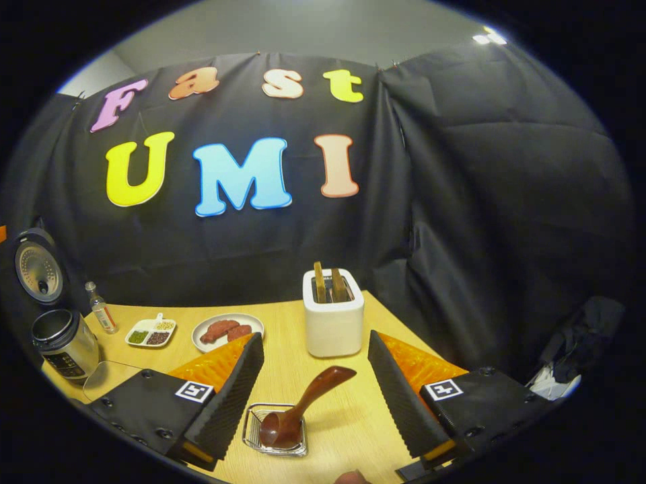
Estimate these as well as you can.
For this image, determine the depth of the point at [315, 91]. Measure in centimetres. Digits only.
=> 81.7
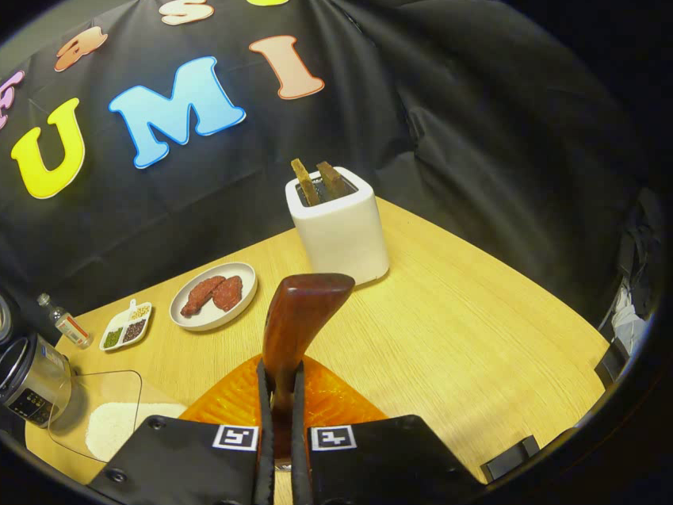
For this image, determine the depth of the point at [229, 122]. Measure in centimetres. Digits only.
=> 62.4
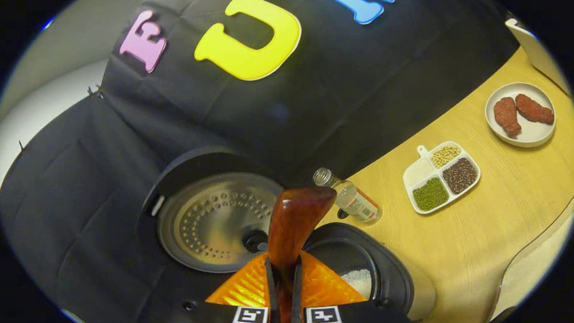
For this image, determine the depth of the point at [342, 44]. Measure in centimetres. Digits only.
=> 49.2
